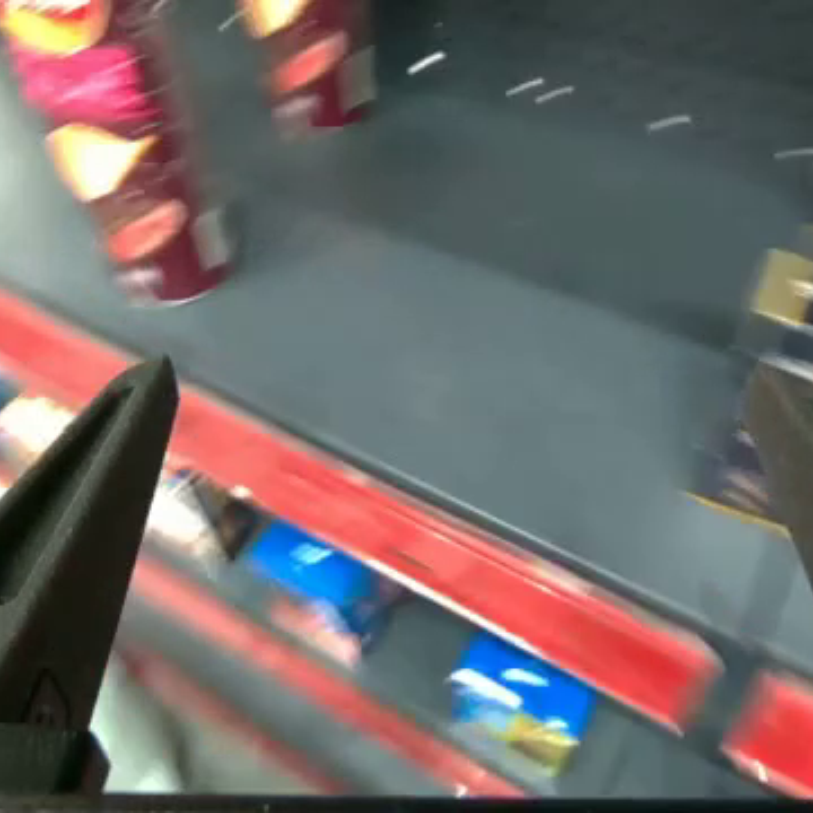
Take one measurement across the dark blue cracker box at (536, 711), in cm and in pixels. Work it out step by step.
Real span: about 9.7 cm
Edge pixels: (457, 668), (582, 736)
Span in pixels = sqrt((582 - 457)^2 + (736 - 668)^2) = 142 px
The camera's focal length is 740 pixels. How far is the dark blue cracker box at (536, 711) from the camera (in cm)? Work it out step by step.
Depth = focal length * real span / span in pixels = 740 * 9.7 / 142 = 50.5 cm
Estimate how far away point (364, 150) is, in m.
0.470
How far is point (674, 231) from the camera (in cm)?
40.4
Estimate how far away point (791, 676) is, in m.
0.255
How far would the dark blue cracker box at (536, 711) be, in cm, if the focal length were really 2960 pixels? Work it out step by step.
Depth = focal length * real span / span in pixels = 2960 * 9.7 / 142 = 202.2 cm
